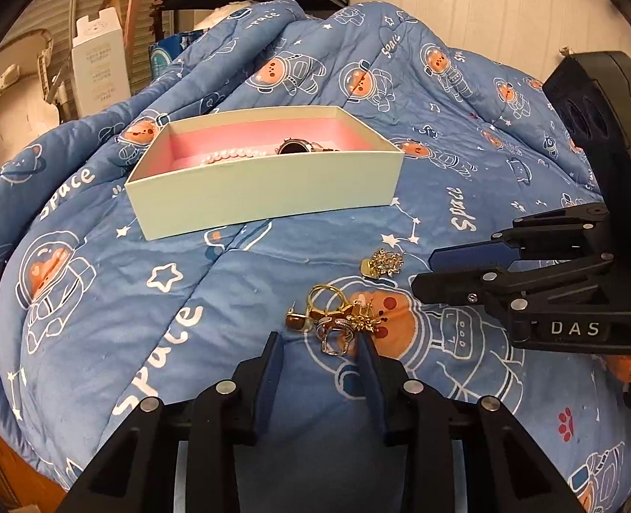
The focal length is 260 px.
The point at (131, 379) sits 9.1 cm from the camera.
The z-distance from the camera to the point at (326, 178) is 17.9 cm.
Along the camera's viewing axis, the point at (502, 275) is 9.4 cm out.
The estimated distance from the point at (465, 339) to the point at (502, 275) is 4.5 cm.
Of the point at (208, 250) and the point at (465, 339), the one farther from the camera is the point at (208, 250).
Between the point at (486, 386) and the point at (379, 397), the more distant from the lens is the point at (486, 386).
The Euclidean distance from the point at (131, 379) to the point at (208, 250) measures 9.5 cm.
